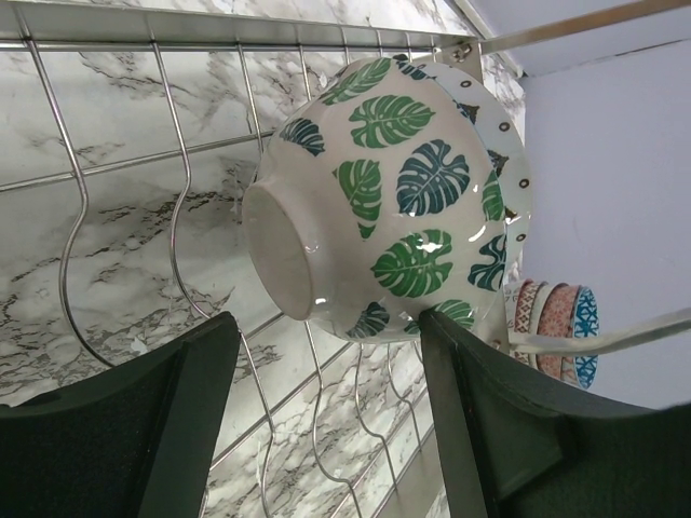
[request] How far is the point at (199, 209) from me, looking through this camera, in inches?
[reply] ~8in
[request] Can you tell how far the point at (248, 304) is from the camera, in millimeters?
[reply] ~243mm
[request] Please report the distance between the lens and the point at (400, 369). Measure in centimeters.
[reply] ~39cm
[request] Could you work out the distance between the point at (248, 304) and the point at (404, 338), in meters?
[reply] ~0.11m
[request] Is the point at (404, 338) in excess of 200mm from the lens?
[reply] No
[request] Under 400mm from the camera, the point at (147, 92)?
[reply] Yes
